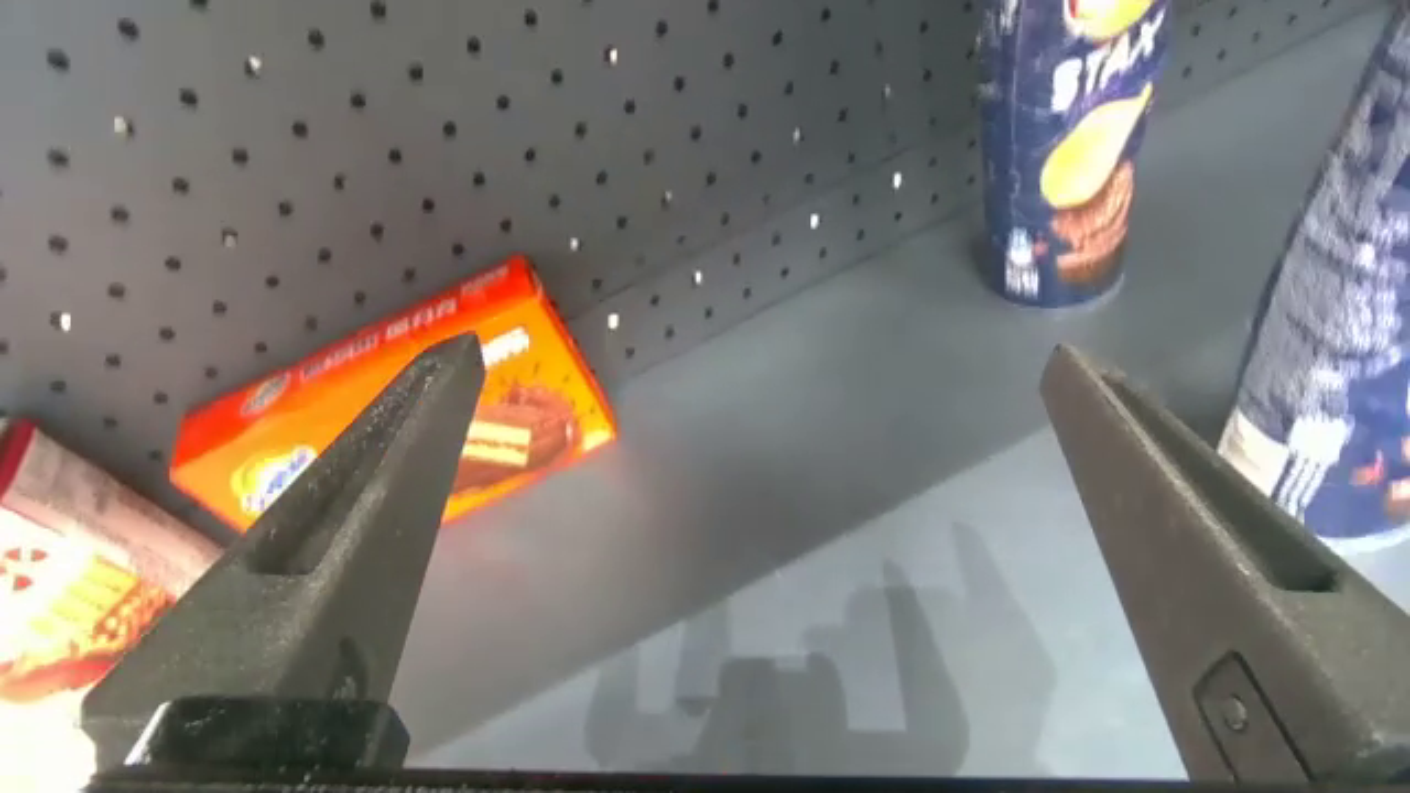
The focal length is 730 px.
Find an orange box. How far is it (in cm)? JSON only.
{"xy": [252, 439], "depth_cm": 30.3}
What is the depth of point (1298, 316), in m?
0.210
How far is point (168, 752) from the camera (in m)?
0.061
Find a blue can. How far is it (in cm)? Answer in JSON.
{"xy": [1069, 51], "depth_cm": 26.4}
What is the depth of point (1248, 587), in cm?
7.8
